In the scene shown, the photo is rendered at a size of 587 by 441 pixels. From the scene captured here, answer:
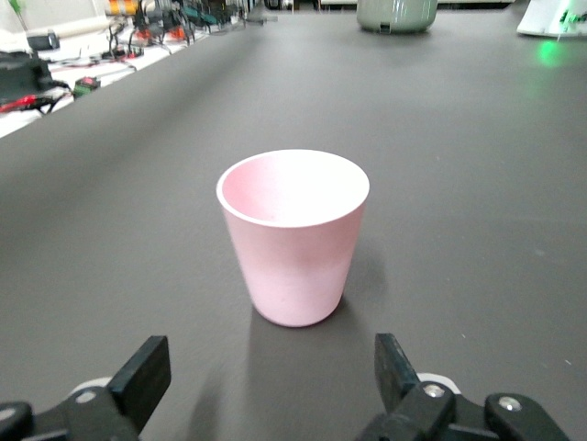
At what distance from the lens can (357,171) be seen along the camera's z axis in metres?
0.189

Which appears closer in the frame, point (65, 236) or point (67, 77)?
point (65, 236)

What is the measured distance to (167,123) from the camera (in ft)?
1.579

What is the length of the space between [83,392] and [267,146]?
0.339 metres

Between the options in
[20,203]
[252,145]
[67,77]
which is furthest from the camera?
[67,77]

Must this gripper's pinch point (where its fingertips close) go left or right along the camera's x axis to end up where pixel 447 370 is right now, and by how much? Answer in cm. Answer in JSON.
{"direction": "right", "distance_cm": 8.8}

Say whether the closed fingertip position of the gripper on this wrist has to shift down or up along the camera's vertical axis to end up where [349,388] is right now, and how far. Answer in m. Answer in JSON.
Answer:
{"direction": "down", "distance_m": 0.019}

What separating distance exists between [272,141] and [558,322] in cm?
32.6

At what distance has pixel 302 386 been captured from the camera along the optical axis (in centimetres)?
17.7

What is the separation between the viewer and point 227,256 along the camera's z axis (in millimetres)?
258

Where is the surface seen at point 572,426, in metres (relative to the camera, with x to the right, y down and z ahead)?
(0.124, 0.090, 0.159)

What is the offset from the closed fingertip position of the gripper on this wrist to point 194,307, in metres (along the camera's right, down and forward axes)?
(-0.053, -0.011, 0.056)

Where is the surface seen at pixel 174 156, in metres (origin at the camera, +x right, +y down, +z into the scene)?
(-0.136, -0.076, 0.396)

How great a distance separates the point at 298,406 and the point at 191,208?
0.198 meters

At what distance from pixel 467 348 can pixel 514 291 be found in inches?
2.41

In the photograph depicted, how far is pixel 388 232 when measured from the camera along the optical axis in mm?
277

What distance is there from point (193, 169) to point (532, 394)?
330mm

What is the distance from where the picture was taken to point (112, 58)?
0.870 metres

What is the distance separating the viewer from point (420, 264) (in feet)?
0.810

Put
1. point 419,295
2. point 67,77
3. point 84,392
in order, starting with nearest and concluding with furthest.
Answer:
point 84,392 < point 419,295 < point 67,77

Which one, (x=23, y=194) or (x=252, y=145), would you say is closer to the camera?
(x=23, y=194)

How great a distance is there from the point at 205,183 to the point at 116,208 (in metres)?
0.082

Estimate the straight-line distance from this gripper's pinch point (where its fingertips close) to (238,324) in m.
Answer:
0.051

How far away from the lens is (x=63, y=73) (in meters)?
0.763

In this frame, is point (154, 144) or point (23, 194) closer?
point (23, 194)

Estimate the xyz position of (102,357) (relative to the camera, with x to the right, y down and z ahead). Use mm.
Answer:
(-106, 73, 192)

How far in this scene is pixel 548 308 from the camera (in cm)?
21.3
